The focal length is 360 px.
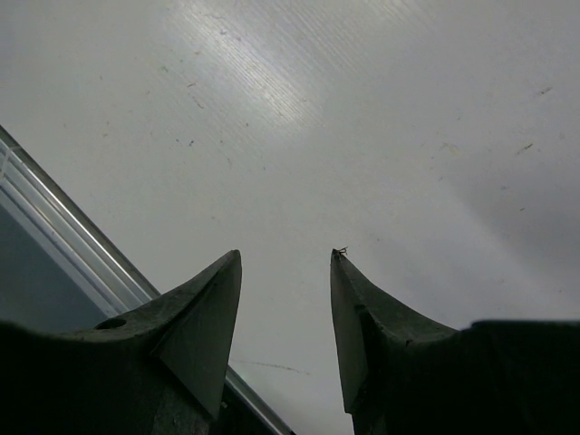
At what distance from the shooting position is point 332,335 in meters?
0.349

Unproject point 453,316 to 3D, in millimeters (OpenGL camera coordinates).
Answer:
(131, -85, -296)

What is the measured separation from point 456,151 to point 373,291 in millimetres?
191

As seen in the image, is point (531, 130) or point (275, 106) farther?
point (275, 106)

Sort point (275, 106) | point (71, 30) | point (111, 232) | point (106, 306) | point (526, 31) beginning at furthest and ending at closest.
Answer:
point (106, 306) > point (111, 232) > point (71, 30) > point (275, 106) > point (526, 31)

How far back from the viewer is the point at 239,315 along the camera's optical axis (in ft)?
1.266

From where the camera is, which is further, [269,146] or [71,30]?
[71,30]

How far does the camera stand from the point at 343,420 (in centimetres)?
38.3

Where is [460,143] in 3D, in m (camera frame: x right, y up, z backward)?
(0.115, 0.051, -0.250)

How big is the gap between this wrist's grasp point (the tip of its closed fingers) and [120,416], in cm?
9.6

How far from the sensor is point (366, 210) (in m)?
0.293

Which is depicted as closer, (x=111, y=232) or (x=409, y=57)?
(x=409, y=57)

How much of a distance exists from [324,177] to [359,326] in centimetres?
22.6

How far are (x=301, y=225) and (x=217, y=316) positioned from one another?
215 millimetres

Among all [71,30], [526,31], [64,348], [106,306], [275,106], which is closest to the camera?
[64,348]

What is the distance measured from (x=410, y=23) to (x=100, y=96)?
29.8cm

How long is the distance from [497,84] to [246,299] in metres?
0.290

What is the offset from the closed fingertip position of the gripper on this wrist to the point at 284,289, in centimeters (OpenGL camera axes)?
(-0.8, -5.4, -20.2)

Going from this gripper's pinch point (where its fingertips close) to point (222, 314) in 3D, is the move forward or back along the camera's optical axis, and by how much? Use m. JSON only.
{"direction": "back", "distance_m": 0.035}

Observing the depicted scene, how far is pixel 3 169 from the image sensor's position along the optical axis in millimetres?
447

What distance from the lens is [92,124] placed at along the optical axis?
371 millimetres

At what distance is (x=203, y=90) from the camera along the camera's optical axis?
310 millimetres

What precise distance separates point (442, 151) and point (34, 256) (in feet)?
1.740

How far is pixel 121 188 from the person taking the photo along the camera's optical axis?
15.23 inches

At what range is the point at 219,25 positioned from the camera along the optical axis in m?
0.285

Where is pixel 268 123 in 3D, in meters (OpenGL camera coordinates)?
(-0.024, 0.077, -0.299)

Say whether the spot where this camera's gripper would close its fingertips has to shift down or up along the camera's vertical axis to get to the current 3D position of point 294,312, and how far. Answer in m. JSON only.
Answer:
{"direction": "down", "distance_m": 0.078}
